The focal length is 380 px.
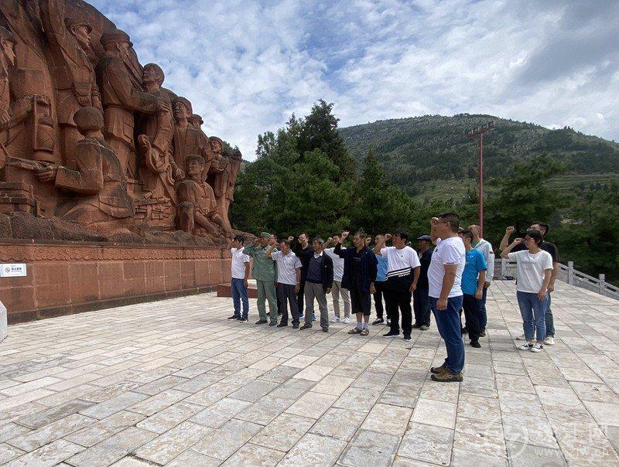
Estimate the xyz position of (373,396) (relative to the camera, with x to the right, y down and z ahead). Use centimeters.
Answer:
(58, 148, 345)

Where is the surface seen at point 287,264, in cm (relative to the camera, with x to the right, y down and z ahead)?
(-39, 54, 671)

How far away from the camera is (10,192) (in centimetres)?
877

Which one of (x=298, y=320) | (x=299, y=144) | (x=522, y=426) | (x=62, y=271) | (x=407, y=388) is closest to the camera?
(x=522, y=426)

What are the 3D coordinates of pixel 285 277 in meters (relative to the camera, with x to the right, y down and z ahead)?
(-0.43, 0.79, 6.74)

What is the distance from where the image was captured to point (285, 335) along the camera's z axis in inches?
242

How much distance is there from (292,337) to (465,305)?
8.58 ft

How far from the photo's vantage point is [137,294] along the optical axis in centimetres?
1034

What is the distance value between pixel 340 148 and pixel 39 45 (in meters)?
24.8

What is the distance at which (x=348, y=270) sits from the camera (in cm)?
651

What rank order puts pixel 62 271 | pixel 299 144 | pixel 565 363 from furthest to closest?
1. pixel 299 144
2. pixel 62 271
3. pixel 565 363

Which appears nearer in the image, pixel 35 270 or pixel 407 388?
pixel 407 388

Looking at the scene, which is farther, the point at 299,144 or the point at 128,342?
the point at 299,144

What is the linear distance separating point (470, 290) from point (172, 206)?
12.6m

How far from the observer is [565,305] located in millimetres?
9523

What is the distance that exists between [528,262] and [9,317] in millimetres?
8885

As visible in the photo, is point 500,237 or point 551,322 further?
point 500,237

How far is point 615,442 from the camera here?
259 centimetres

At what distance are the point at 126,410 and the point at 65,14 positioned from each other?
476 inches

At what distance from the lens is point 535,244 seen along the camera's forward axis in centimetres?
500

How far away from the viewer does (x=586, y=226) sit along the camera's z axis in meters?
26.2

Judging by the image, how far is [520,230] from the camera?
84.6 feet

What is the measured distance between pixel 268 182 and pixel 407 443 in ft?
85.2
